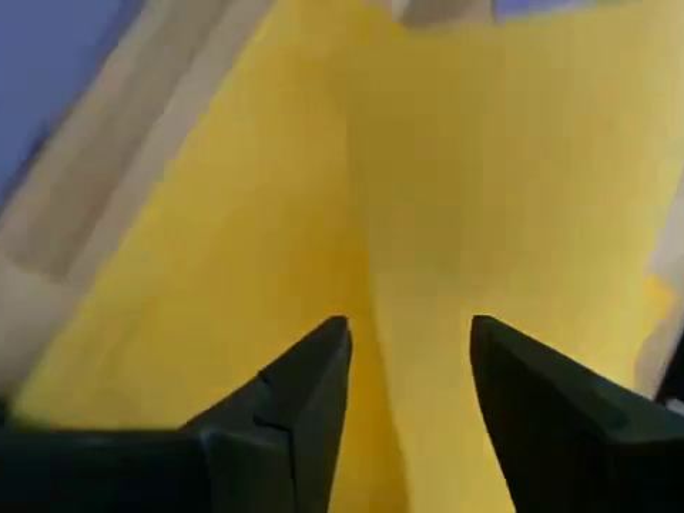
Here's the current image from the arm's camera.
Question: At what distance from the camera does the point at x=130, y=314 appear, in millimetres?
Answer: 197 mm

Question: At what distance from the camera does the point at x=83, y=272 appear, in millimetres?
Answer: 192 mm

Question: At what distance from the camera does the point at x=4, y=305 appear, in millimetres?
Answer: 183 mm

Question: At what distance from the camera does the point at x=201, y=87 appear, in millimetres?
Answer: 207 mm

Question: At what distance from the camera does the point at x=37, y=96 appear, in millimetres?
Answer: 182 mm

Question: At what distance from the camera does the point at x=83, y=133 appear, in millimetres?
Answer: 190 mm

